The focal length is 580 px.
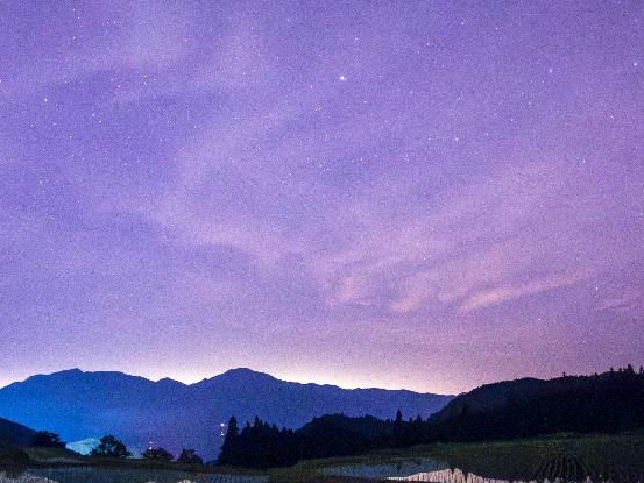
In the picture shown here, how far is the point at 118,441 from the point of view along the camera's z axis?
72903 mm

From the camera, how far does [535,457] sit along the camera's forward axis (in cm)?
4030

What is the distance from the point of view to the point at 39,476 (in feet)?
133

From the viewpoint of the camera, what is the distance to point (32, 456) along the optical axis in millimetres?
55843

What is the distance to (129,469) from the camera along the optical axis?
4822cm

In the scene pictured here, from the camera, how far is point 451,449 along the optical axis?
185 feet

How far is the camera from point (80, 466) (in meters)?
49.8

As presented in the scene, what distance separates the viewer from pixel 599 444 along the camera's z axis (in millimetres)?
48166

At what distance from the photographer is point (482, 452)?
4881 cm
